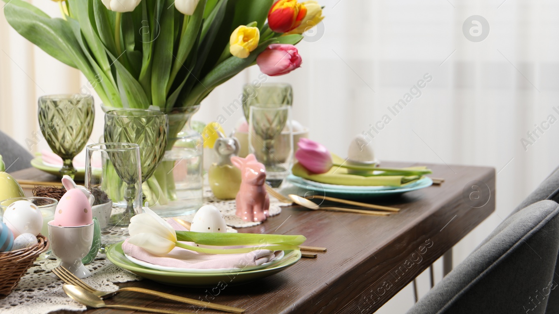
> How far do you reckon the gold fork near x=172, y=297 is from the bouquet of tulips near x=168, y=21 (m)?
0.468
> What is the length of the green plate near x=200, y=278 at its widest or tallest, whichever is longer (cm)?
20.0
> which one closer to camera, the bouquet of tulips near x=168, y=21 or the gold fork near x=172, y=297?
gold fork
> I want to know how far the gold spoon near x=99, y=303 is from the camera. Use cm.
103.6
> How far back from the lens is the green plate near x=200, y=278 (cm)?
106.3
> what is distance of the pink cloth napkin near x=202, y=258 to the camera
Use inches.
44.4
